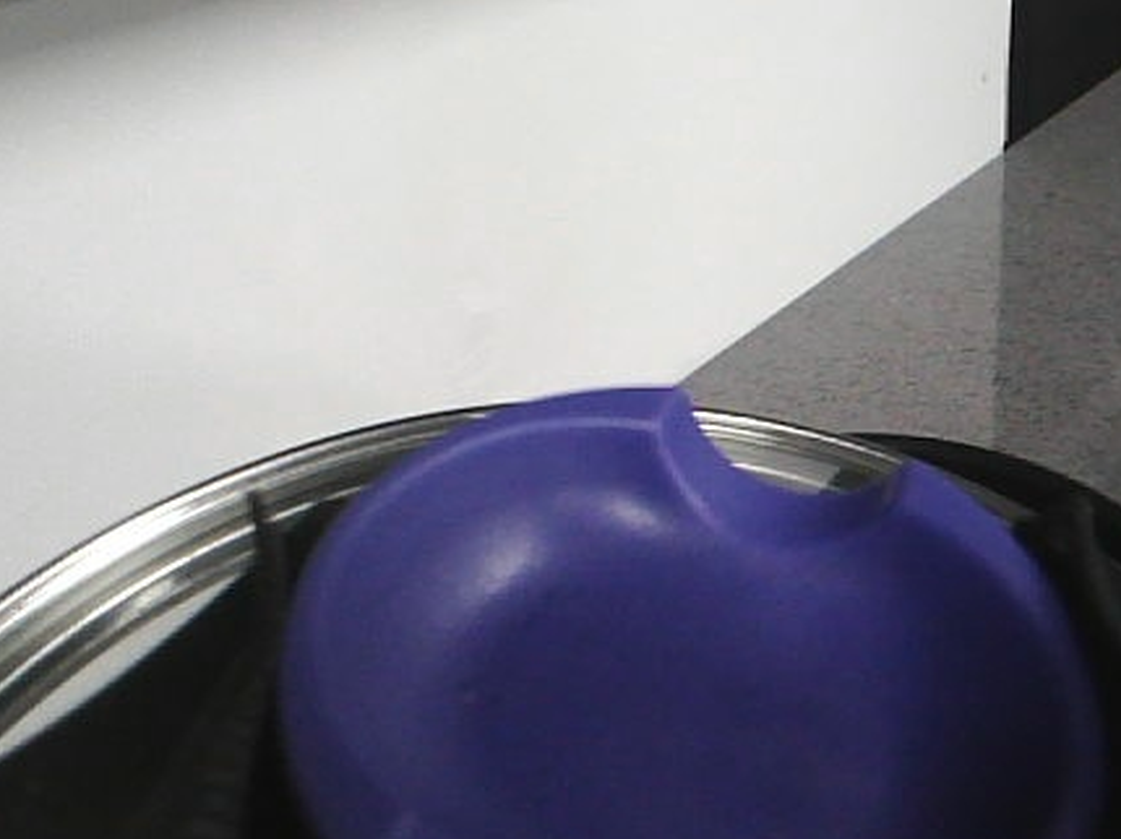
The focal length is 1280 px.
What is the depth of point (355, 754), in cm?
7.7
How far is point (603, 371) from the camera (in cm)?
63.1
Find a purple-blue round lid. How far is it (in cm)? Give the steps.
Pixel: (603, 670)
Edges: (285, 651), (1077, 651)
Size in pixels = 1077 - 285 = 792 px
Real size ~ 5.2 cm
Depth = focal length * real size / size in pixels = 1280 * 5.2 / 792 = 8.4 cm
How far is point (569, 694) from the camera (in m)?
0.088
